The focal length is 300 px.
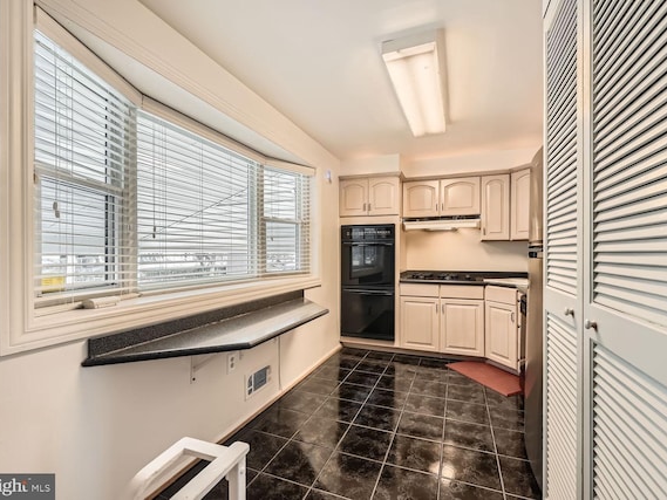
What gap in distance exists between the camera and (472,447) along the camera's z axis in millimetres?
1825

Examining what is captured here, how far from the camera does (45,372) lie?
1148 mm

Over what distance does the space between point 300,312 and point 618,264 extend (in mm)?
1889

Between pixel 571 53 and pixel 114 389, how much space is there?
2187 mm

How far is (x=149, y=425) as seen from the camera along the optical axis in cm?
155

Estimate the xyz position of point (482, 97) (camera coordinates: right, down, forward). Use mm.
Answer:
(1145, -1166, 2240)

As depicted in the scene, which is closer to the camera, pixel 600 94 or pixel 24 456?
pixel 600 94

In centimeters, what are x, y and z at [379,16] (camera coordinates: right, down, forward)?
(24, -118, 151)

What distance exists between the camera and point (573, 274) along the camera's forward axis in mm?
921

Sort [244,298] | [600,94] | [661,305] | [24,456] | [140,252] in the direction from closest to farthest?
[661,305] < [600,94] < [24,456] < [140,252] < [244,298]

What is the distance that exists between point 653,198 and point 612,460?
0.63m

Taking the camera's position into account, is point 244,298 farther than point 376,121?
No

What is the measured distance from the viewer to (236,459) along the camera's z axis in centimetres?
114

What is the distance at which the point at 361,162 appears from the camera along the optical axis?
3733mm

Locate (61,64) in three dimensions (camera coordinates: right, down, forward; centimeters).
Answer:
(-113, -77, 132)

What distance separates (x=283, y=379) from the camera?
8.67 ft

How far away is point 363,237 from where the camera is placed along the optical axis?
11.9 ft

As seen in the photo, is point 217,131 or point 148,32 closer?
point 148,32

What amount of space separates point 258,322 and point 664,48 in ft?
6.43

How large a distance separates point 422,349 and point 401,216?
162 centimetres

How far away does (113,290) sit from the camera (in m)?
1.54

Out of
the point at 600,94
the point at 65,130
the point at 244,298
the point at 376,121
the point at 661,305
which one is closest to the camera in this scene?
the point at 661,305

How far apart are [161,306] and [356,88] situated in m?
1.88
